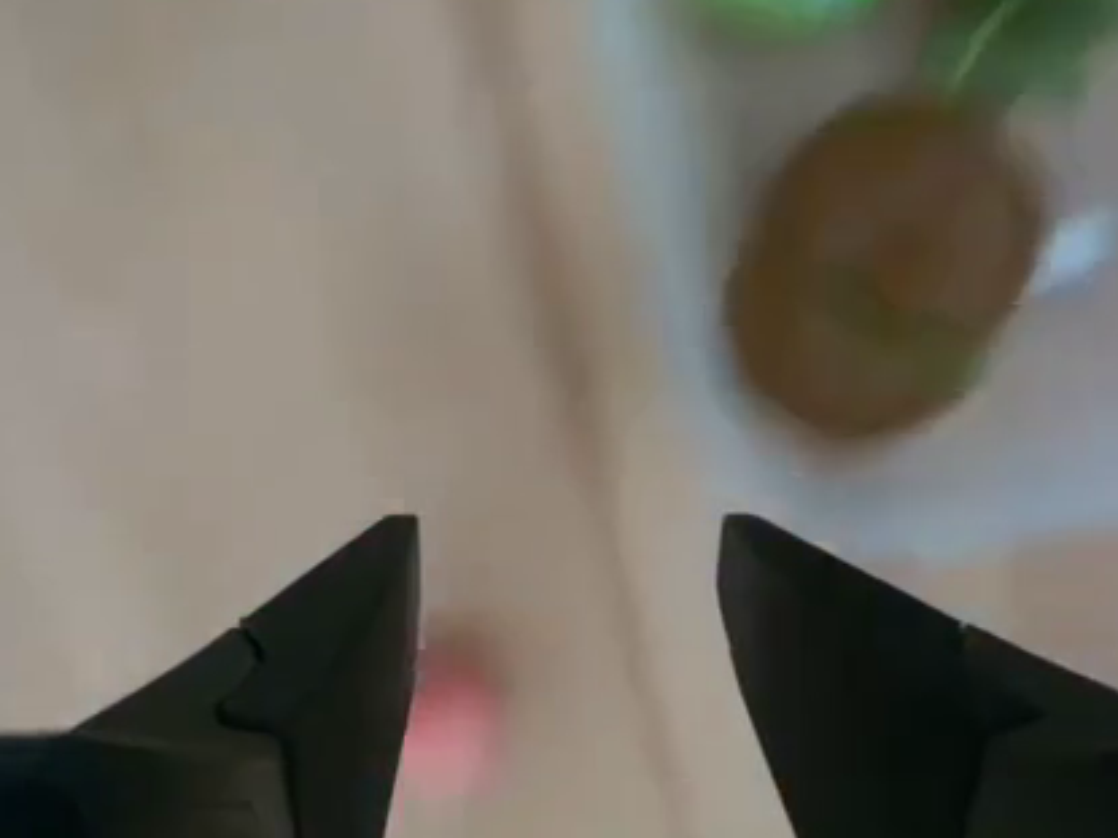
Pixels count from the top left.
Am I right that the kiwi is wider than 11 centimetres? no
